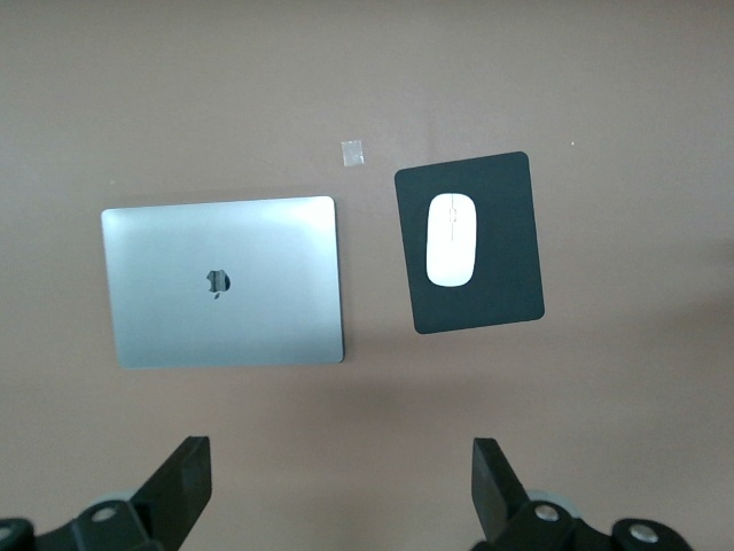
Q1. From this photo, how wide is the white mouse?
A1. 5.9 centimetres

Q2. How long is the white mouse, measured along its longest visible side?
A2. 11.5 centimetres

